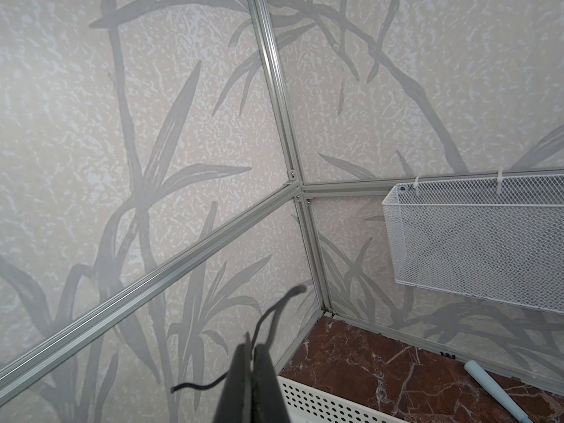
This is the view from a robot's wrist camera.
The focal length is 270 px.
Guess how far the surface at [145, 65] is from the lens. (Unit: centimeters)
I'd say 45.1 cm.
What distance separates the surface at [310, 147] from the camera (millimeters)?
The surface at [310, 147] sits about 733 mm away.
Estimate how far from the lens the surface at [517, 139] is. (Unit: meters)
0.502 m or so.
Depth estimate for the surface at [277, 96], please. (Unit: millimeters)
Depth: 701 mm.
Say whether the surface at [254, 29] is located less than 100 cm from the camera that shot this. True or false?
true
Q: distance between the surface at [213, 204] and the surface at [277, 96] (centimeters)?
Best guess: 32.2 cm.
